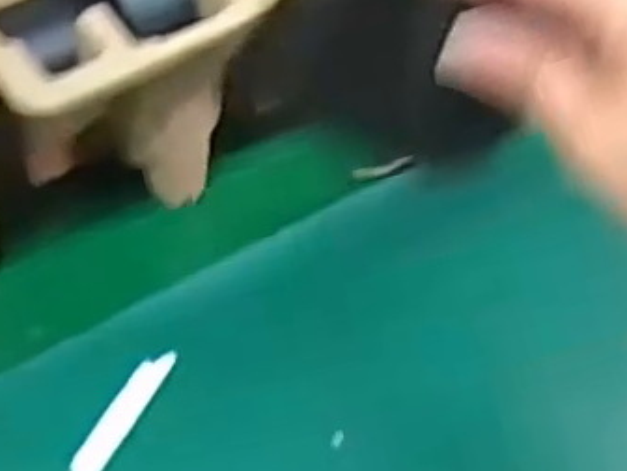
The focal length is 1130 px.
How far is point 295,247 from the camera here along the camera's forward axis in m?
0.48

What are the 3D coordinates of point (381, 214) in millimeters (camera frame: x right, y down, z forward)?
(29, -9, 488)

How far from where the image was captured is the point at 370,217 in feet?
1.60

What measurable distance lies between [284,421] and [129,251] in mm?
122

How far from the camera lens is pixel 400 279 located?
486mm

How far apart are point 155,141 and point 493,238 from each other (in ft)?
0.49

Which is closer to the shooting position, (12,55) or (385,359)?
(12,55)

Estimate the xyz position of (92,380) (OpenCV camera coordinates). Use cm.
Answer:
(-8.6, 5.6, 43.9)

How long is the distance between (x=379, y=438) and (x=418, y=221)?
93 mm

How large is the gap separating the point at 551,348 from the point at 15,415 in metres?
0.22

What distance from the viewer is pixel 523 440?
471 mm

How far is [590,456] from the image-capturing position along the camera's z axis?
465 mm

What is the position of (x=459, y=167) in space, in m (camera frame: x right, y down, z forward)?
(0.063, -0.029, 0.488)

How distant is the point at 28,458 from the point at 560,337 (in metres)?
0.22

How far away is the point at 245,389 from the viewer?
1.511 feet

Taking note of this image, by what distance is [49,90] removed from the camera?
373 millimetres

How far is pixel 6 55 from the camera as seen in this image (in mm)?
379

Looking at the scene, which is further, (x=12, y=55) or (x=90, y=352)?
(x=90, y=352)

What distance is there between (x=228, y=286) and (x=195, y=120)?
72mm

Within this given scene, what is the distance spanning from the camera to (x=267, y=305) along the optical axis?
0.47 metres
